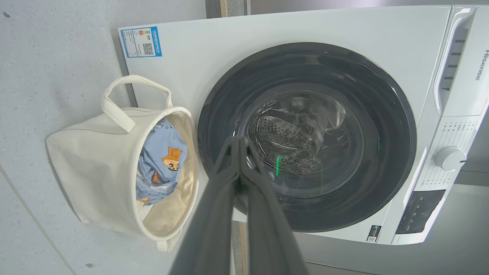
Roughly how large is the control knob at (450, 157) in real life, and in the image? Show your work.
Real size ≈ 5.6 cm
Edge pixels: (443, 169), (457, 147)
Size in the image = sqrt((457 - 443)^2 + (169 - 147)^2) = 26 px
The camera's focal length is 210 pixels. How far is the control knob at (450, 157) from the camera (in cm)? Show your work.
Depth = focal length * real size / size in the image = 210 * 5.6 / 26 = 45.2 cm
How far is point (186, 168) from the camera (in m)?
0.587
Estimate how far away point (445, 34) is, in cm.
35.3
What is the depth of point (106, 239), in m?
0.534
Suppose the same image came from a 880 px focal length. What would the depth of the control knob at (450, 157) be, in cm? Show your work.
Depth = focal length * real size / size in the image = 880 * 5.6 / 26 = 189.5 cm
